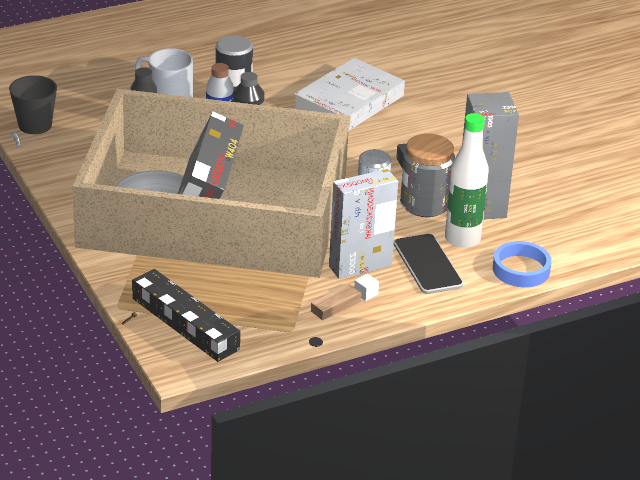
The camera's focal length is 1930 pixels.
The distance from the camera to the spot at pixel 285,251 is 305 centimeters.
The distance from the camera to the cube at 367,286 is 302 centimeters.
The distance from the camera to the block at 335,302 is 300 centimeters.
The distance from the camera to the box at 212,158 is 308 centimeters.
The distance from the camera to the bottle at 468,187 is 309 centimeters.
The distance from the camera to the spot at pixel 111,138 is 323 centimeters.
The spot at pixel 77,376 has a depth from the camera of 407 centimeters.
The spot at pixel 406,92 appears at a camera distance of 354 centimeters.
